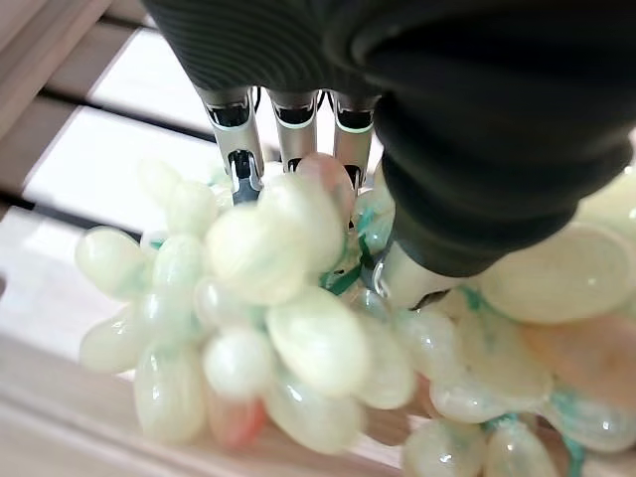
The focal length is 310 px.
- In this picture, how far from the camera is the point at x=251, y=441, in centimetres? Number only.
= 12
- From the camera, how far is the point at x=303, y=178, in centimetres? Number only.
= 11
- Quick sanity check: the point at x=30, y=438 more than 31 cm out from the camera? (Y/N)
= N
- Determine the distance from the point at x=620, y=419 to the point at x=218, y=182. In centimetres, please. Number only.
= 19
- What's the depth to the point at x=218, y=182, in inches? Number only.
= 7
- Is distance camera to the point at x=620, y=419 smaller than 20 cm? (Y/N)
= Y
